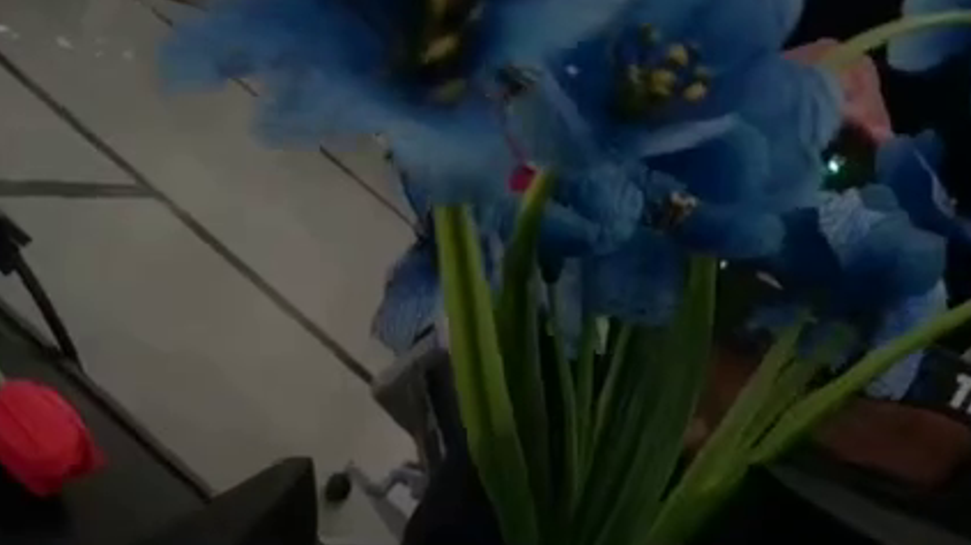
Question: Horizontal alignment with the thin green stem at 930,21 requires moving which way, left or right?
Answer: right

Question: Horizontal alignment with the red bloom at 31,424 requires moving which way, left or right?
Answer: left

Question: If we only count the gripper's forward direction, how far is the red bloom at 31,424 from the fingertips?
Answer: 16.2 centimetres

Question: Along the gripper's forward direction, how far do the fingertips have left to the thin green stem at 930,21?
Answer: 4.8 centimetres

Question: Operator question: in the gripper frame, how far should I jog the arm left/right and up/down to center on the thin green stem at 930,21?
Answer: 7.1 centimetres right, 6.9 centimetres up

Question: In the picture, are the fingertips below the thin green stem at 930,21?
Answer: yes

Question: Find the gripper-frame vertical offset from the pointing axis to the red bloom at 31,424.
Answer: 6.1 centimetres down

